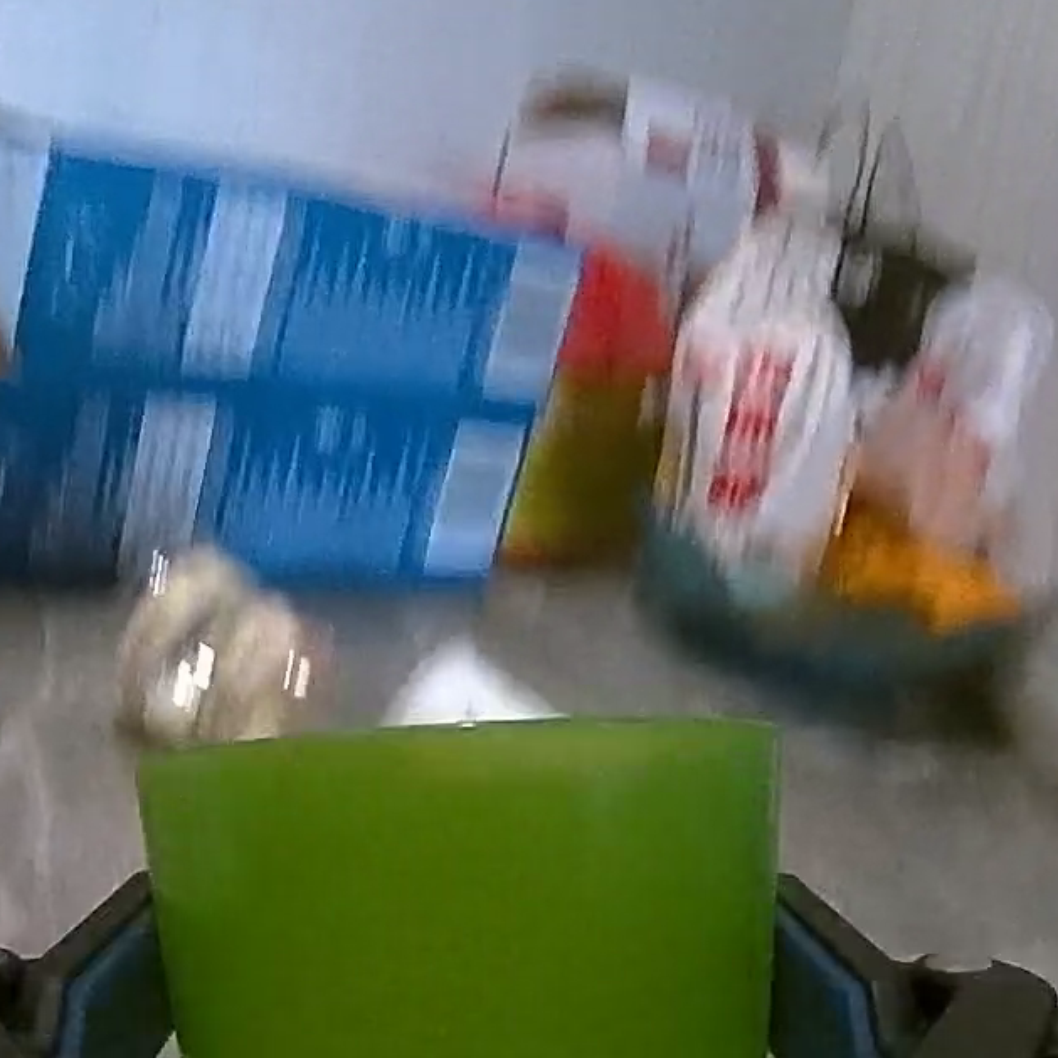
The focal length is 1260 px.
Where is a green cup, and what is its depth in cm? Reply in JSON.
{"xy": [466, 973], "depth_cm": 10.9}
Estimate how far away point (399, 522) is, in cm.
65.9
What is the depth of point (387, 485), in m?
0.64
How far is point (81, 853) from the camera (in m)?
0.38
